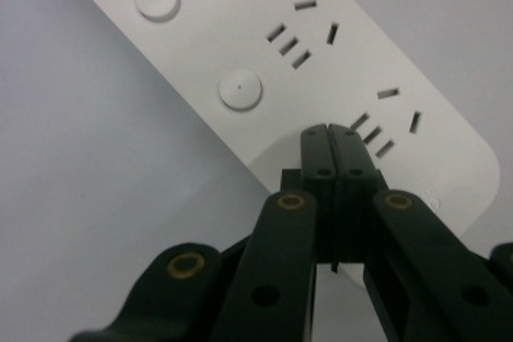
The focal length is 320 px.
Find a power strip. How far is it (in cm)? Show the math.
Position in the image: (281, 61)
Endpoints: (234, 151), (373, 22)
Span in pixels = sqrt((373 - 234)^2 + (151 - 22)^2) = 190 px
Actual span ≈ 6.6 cm
Distance = focal length * actual span / span in pixels = 320 * 6.6 / 190 = 11.1 cm
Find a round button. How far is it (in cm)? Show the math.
Position in the image: (240, 83)
Endpoints: (220, 89), (262, 89)
Span in pixels = 262 - 220 = 42 px
Actual span ≈ 1.4 cm
Distance = focal length * actual span / span in pixels = 320 * 1.4 / 42 = 10.7 cm
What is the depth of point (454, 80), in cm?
14.3
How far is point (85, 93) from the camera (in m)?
0.136
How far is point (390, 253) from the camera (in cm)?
6.7
